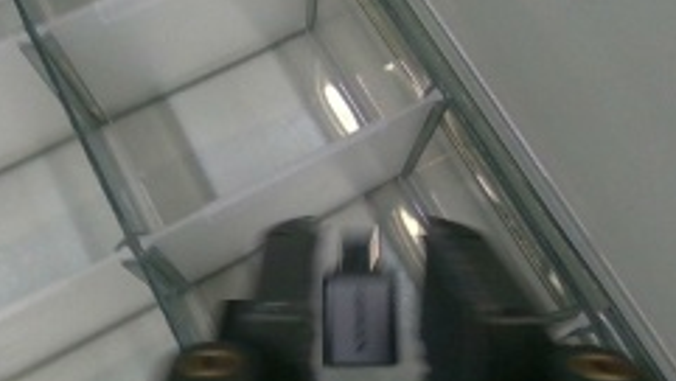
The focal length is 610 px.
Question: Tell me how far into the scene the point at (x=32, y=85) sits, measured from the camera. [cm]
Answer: ~12.5 cm

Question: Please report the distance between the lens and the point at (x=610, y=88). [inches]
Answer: ~6.4 in

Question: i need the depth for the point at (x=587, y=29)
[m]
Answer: ~0.169 m

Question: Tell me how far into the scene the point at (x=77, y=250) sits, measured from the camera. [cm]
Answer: ~14.1 cm

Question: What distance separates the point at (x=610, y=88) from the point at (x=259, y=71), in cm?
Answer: ~9.2 cm

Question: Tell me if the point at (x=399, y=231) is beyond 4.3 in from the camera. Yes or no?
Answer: yes

